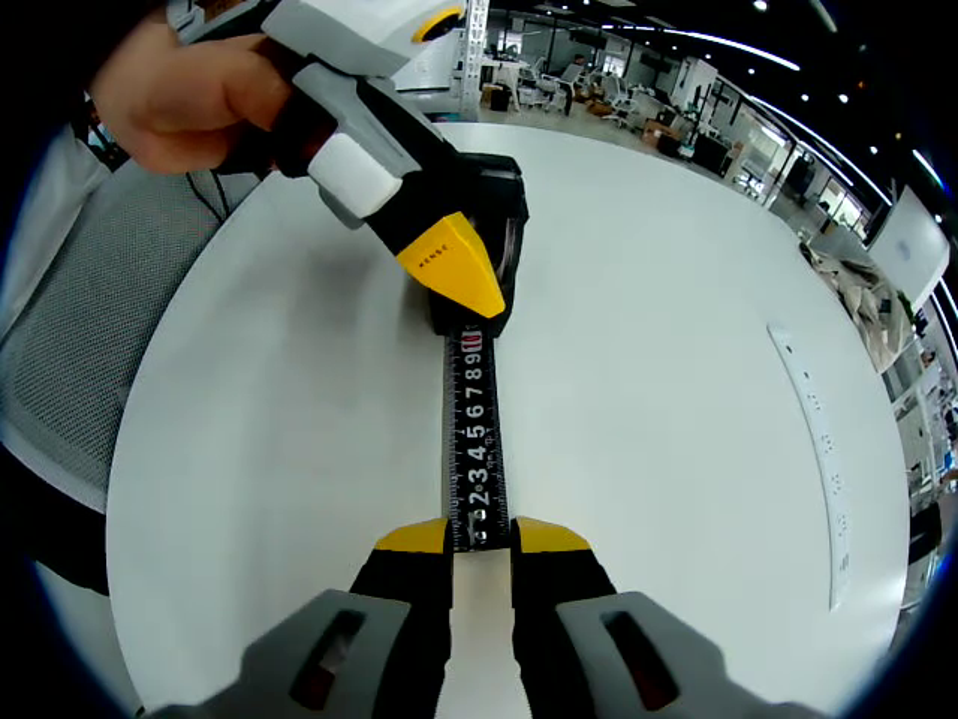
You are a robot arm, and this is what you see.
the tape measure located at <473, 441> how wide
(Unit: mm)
23 mm.
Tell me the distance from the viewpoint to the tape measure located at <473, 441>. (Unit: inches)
5 in.
